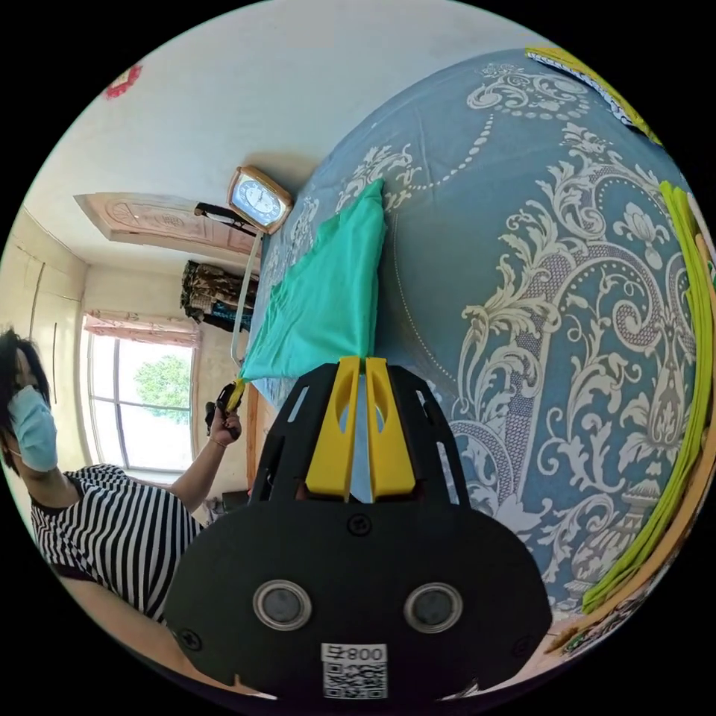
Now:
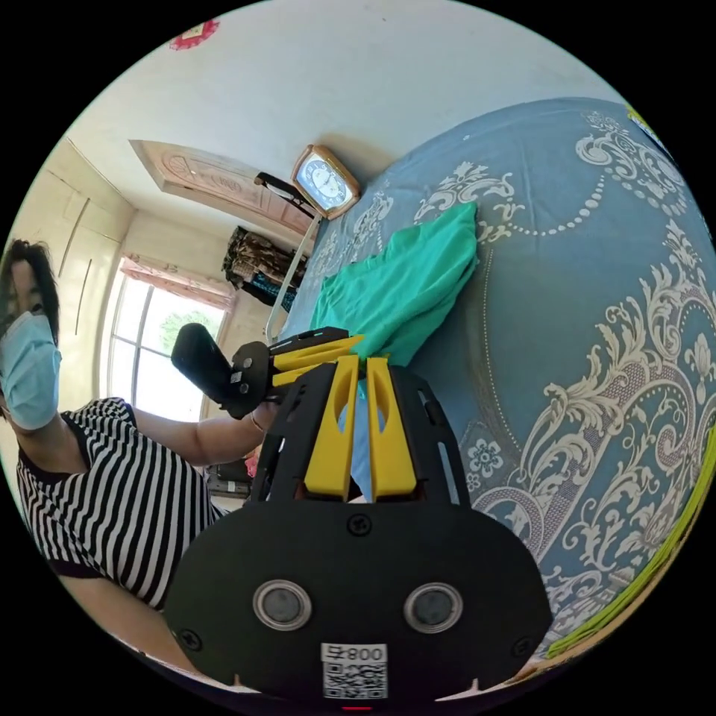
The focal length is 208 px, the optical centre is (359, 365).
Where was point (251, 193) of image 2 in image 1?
[194, 225]
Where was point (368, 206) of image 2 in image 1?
[300, 212]
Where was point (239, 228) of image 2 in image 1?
[190, 262]
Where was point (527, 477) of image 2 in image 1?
[470, 405]
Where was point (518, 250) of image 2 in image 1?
[418, 205]
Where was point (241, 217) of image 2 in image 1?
[189, 251]
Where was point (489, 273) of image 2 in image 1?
[396, 234]
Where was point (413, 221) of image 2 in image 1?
[335, 213]
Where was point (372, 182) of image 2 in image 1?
[301, 190]
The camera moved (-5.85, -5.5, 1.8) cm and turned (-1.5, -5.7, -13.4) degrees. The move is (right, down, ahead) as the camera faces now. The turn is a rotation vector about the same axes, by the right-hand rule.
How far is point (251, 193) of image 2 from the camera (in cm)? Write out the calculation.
Same point in image 1: (194, 225)
Lens distortion: too large to triangulate
Depth by eye ~ 136.7 cm
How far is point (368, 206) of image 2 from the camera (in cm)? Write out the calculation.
Same point in image 1: (300, 212)
Lens distortion: too large to triangulate
Depth by eye ~ 73.5 cm
